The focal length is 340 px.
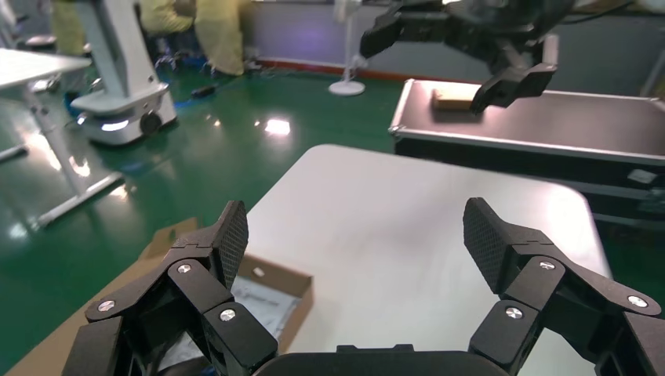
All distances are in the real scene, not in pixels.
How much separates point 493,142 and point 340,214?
1.099 meters

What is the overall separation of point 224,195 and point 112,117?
1.242m

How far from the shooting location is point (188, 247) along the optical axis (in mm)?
119

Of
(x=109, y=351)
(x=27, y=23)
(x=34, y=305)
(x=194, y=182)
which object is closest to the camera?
(x=109, y=351)

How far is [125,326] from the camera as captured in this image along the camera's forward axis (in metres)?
0.089

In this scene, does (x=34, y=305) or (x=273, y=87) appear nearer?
(x=34, y=305)

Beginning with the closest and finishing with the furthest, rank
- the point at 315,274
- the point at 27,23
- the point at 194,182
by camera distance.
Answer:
the point at 315,274 < the point at 194,182 < the point at 27,23

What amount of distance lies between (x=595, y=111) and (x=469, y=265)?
171.2 cm

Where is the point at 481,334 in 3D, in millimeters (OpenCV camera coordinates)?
(34, 33, 78)

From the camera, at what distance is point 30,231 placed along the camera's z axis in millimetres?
1744

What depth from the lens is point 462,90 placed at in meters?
1.884

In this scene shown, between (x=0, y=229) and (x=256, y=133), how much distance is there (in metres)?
1.614

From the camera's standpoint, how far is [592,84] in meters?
2.891

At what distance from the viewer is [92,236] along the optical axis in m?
1.740

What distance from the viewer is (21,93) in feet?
5.012

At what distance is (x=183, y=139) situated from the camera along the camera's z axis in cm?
261.6

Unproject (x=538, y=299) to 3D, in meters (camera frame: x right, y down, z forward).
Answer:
(0.054, 0.028, 0.089)

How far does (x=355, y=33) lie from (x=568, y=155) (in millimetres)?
2584

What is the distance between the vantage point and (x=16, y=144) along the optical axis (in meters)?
2.441

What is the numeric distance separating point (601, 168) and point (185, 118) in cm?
285.8

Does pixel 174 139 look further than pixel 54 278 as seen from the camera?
Yes

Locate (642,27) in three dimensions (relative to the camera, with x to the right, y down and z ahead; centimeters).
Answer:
(234.6, -125.0, 257.5)

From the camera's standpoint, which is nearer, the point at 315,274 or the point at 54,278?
the point at 315,274
